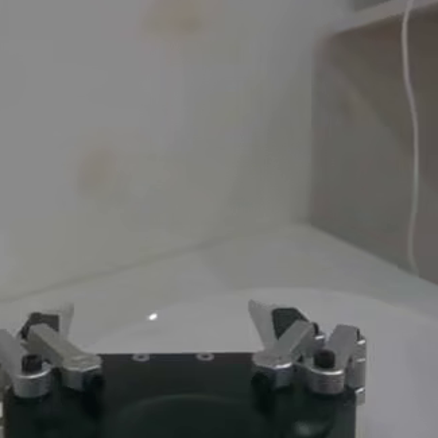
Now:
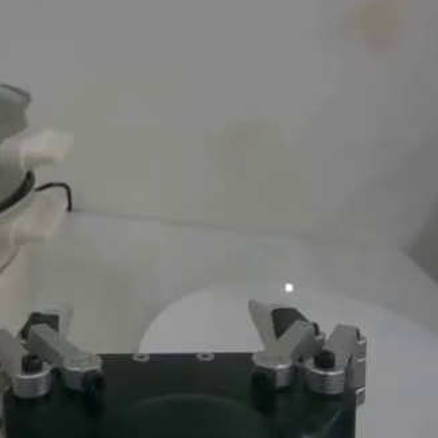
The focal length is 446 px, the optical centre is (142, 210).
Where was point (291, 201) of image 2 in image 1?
[171, 215]
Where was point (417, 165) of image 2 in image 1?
[274, 133]
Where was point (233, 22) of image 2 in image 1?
[33, 55]
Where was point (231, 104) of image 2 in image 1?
[66, 138]
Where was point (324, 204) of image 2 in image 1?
[205, 205]
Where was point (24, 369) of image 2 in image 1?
on the gripper
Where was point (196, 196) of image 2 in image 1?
[70, 248]
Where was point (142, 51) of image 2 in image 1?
out of view
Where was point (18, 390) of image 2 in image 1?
on the gripper
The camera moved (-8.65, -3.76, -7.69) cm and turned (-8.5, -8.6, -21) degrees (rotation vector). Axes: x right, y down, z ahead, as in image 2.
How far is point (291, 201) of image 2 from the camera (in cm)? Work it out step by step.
Same point in image 1: (171, 215)
Lens distortion: small
Without the rotation = (171, 215) rotated by (8.5, 8.6, 21) degrees = (247, 172)
Disparity in x = 247 - 291 = -44 px
Pixels from centre = 247 - 142 = 105 px
Depth = (focal length * move right - pixels from centre * move ahead) / disparity = (446 * (-8.65) - 105 * (-7.69)) / (-44) = (-3857.9 - (-807.45)) / (-44) = -3050.45 / (-44) = 69.3 cm
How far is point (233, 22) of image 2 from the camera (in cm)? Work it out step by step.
Same point in image 1: (33, 55)
Lens distortion: small
Without the rotation = (33, 55) rotated by (8.5, 8.6, 21) degrees = (173, -38)
Disparity in x = 173 - 233 = -60 px
Pixels from centre = 173 - 142 = 31 px
Depth = (focal length * move right - pixels from centre * move ahead) / disparity = (446 * (-8.65) - 31 * (-7.69)) / (-60) = (-3857.9 - (-238.39)) / (-60) = -3619.51 / (-60) = 60.3 cm
